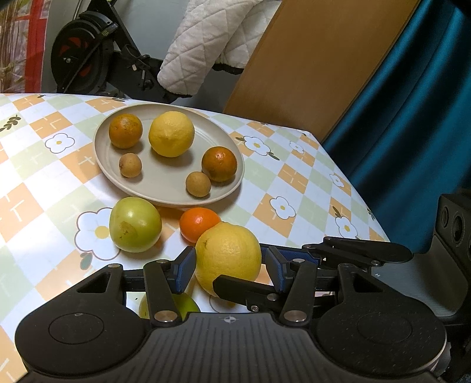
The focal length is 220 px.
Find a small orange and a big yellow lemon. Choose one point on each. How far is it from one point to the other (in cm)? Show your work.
Small orange: at (199, 224), depth ≈ 19.9 cm
Big yellow lemon: at (228, 253), depth ≈ 15.0 cm
Gap in the image plane ≈ 3.1 cm
Depth gap = 19.9 - 15.0 = 4.9 cm
Straight-line distance = sqrt(gap in the image plane^2 + depth gap^2) = sqrt(3.1^2 + 4.9^2) = 5.8 cm
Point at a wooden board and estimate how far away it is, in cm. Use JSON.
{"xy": [309, 59], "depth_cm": 46.6}
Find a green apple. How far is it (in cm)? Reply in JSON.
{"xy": [135, 225], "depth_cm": 15.8}
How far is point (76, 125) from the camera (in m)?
0.25
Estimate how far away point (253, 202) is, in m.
0.29
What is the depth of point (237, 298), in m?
0.13
